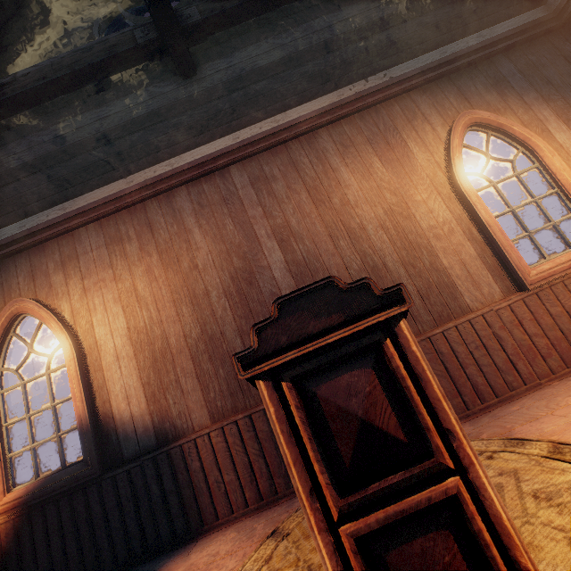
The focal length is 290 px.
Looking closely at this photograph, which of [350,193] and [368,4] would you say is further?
[368,4]

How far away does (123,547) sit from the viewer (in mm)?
2756

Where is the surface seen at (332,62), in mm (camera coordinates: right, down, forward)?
(673, -3198, 4102)

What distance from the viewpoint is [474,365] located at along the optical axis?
2.89m

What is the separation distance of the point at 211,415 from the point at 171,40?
470 centimetres

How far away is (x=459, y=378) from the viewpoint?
2.87 meters

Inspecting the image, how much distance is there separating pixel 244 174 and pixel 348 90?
179 cm

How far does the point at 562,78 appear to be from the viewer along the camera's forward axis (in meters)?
3.67

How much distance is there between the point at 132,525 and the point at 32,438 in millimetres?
1485

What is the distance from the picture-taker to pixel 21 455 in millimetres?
31453

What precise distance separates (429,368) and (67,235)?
4.41 meters

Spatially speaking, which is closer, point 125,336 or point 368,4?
point 125,336

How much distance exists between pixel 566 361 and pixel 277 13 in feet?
19.6

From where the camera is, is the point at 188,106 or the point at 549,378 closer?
the point at 549,378

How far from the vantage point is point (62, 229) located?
3.65 metres

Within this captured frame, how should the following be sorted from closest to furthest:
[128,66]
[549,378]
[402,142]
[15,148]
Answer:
[549,378], [402,142], [128,66], [15,148]

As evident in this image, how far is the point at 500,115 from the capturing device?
3613mm

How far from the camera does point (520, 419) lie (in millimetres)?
2311

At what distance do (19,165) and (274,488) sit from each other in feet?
17.8

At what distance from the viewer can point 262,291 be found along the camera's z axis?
3311mm

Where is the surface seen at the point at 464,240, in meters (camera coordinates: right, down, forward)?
(2.04, -0.51, 3.26)

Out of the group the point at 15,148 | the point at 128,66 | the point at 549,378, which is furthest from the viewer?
the point at 15,148

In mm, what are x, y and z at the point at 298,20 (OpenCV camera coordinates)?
(198, -4056, 4363)
